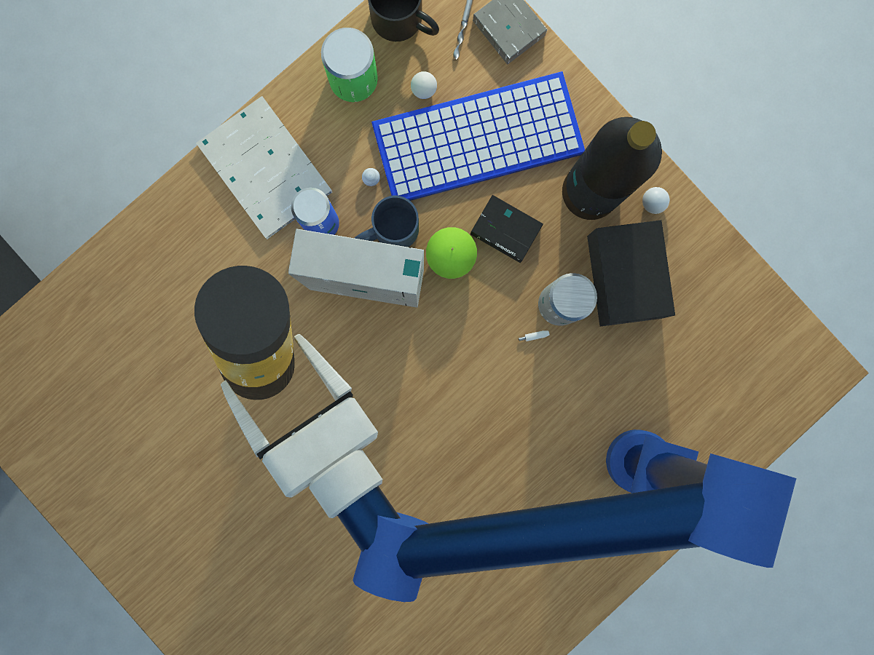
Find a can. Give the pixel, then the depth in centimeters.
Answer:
[567, 299], 116.3 centimeters

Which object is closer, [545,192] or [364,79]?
[364,79]

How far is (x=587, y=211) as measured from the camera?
1240 mm

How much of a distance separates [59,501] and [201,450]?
0.22 m

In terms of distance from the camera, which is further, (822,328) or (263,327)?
(822,328)

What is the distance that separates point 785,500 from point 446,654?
708mm

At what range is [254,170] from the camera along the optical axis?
127.5 centimetres

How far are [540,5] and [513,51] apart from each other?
1.08 m

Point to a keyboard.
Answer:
(478,137)

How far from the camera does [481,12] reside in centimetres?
128.1

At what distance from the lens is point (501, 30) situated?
128.0 cm

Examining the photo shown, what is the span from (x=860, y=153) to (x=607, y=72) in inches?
27.71

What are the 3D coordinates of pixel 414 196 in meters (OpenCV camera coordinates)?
(-0.035, -0.197, 1.277)

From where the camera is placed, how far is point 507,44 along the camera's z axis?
4.196 feet

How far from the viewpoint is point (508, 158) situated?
1279 millimetres

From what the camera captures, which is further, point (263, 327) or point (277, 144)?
point (277, 144)

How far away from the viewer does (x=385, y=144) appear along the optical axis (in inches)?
50.29

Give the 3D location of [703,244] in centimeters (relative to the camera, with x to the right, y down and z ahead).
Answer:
(40.6, -12.6, 129.3)

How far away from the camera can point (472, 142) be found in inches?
50.37
